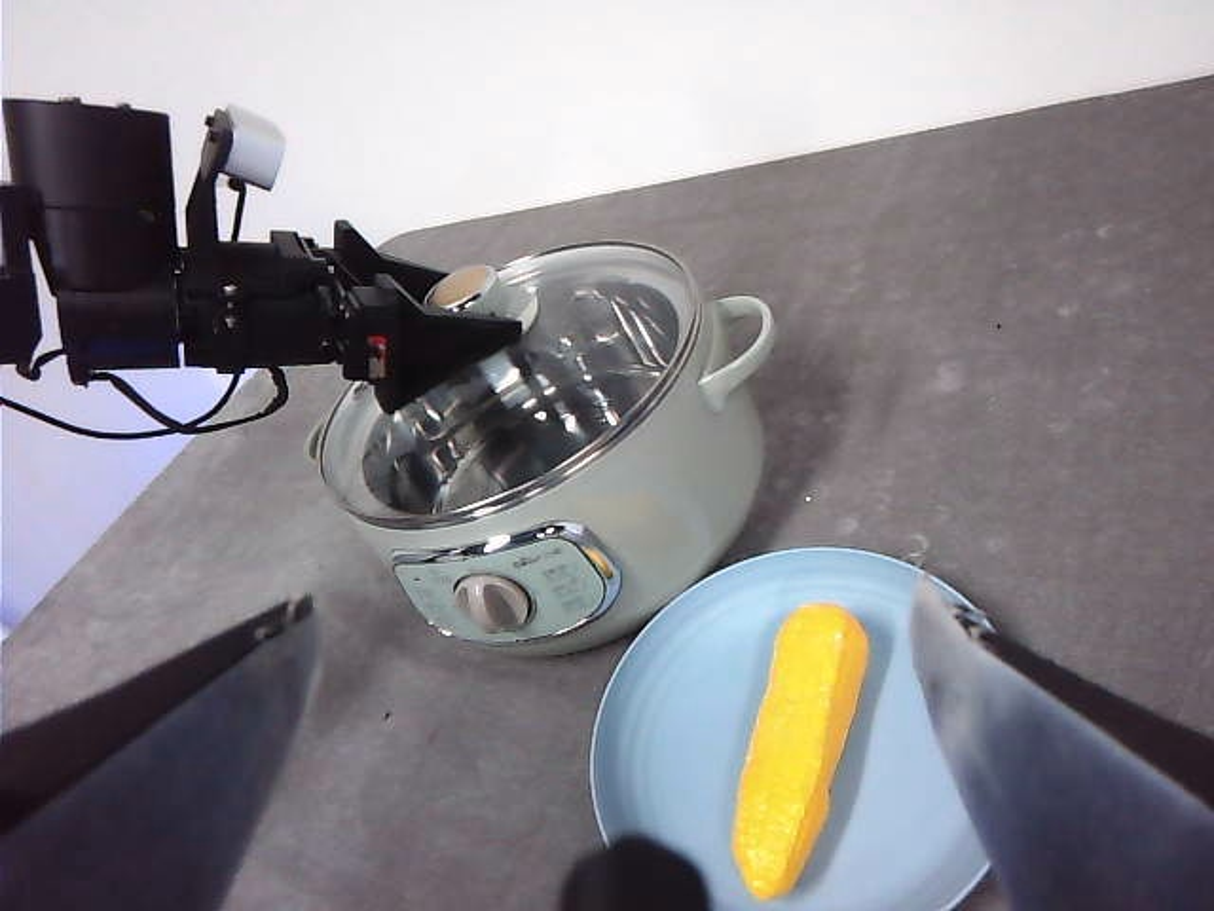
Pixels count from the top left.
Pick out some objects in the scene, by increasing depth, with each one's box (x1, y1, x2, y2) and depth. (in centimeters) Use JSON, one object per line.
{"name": "yellow toy corn", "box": [732, 604, 869, 900], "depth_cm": 39.2}
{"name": "pale green electric pot", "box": [311, 243, 774, 655], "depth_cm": 41.0}
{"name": "light blue plate", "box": [590, 548, 988, 911], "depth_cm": 44.2}

